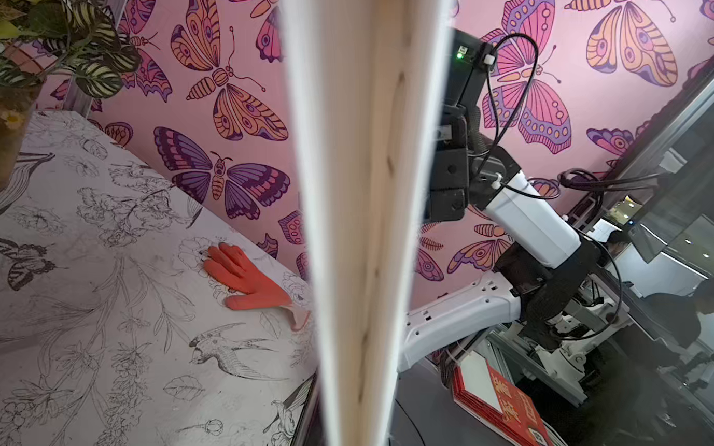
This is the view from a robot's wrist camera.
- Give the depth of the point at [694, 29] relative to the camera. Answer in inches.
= 23.5
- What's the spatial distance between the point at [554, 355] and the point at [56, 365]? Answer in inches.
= 53.4
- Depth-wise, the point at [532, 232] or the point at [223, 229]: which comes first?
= point at [532, 232]
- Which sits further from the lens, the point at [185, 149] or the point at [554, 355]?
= point at [554, 355]
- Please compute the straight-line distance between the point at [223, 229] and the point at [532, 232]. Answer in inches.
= 23.0
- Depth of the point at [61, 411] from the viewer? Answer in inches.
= 13.3
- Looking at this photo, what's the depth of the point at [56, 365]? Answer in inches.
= 14.4
